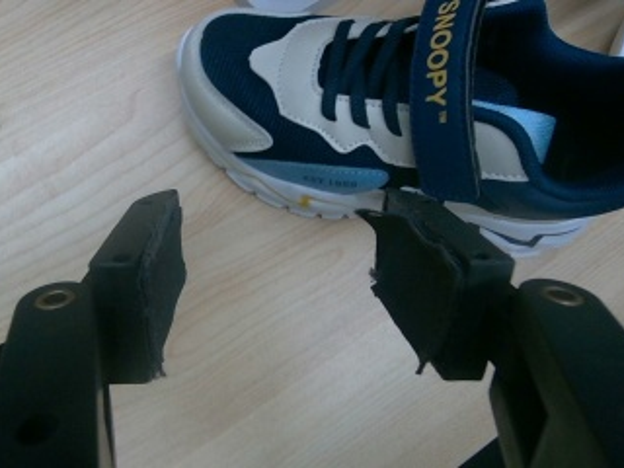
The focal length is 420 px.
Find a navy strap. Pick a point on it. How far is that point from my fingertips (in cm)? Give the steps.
Where the fingertips would meet: at (270, 215), depth ≈ 10.8 cm
Navy strap: at (439, 143), depth ≈ 15.5 cm
Ahead = object depth - fingertip depth = 15.5 - 10.8 = 4.7 cm
Right of the fingertips ≈ 6.4 cm
Down from the fingertips ≈ -2.9 cm
Total distance = sqrt(ahead^2 + right^2 + down^2) = sqrt(4.7^2 + 6.4^2 + (-2.9)^2) = 8.5 cm
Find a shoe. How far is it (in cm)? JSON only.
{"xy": [332, 102], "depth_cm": 17.8}
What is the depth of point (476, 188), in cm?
16.0
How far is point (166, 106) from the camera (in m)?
0.232
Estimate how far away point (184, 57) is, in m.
0.202
